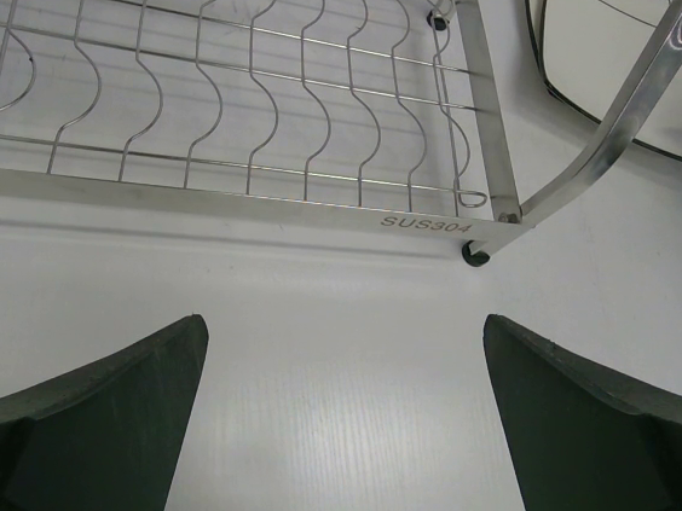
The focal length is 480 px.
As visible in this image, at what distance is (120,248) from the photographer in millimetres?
321

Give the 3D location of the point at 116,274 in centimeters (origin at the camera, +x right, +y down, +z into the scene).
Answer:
(-14.8, 1.3, 31.4)

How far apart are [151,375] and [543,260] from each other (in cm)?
38.0

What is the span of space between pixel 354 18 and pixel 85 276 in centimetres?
33.6

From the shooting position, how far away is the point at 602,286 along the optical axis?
1.386 feet

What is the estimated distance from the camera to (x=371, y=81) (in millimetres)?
437

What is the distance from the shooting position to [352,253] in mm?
366

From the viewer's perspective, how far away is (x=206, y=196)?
10.89 inches

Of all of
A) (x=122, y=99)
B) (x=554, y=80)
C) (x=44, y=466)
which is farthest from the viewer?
(x=554, y=80)

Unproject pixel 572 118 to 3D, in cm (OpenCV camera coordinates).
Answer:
(24.2, -14.3, 49.3)

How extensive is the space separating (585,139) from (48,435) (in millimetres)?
533

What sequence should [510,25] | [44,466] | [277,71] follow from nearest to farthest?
[44,466], [277,71], [510,25]

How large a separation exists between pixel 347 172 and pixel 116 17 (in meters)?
0.226

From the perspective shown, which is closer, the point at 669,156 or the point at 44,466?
the point at 44,466

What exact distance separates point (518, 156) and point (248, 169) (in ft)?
0.841

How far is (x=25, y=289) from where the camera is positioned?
29.6cm

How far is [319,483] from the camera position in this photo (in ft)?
0.987

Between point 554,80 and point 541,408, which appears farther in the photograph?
point 554,80

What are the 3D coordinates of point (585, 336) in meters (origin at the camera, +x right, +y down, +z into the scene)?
(0.209, 0.069, 0.398)

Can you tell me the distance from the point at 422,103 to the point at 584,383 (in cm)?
39.3

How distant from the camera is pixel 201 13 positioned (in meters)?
0.412

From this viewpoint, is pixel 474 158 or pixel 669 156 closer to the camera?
pixel 474 158

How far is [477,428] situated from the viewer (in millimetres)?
343
